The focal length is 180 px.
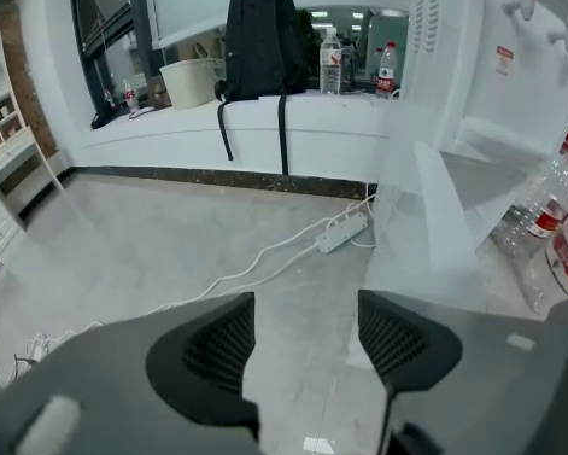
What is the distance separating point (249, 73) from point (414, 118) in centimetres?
57.8

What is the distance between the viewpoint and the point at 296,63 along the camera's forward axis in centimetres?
46.4

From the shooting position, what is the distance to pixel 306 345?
1.352ft

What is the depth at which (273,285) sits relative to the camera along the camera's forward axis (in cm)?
53.0

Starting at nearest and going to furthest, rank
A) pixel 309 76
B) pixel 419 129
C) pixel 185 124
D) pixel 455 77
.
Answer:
pixel 455 77
pixel 419 129
pixel 309 76
pixel 185 124

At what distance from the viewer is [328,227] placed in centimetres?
61.1

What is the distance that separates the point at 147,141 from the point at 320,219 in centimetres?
100.1

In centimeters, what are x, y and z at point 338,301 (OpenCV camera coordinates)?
(14.4, 20.5, 47.1)

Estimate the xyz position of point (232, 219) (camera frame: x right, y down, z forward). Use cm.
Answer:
(-21.1, -3.2, 73.1)

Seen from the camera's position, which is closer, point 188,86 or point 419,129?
point 419,129

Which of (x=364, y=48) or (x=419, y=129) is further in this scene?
(x=364, y=48)

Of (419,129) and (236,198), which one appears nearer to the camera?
(419,129)

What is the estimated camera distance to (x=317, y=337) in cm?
42.1

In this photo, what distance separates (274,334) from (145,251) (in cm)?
60.5

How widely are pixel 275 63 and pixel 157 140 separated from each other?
72.2cm

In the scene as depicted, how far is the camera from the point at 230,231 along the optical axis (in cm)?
69.1

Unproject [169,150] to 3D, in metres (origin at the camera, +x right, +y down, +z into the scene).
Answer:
(-0.603, -0.380, 0.820)

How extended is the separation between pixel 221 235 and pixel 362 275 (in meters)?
0.511

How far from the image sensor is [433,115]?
0.194m

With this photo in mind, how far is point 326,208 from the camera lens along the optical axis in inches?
27.90

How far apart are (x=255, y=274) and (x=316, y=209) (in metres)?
0.345

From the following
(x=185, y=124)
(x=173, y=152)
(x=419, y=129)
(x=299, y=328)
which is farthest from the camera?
(x=173, y=152)

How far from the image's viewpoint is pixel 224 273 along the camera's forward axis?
573 millimetres
